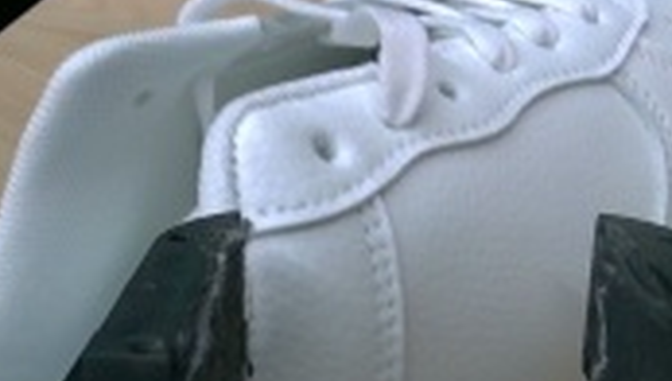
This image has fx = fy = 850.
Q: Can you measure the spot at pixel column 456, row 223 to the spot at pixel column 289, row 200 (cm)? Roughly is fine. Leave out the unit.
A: 3
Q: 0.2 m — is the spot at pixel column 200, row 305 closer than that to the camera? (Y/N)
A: Y
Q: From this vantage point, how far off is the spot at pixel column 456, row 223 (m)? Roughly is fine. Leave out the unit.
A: 0.13
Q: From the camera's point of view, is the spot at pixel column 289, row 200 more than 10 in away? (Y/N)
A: N
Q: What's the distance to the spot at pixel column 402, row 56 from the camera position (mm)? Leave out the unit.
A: 131
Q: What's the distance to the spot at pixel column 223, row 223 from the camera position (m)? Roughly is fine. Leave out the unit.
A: 0.11
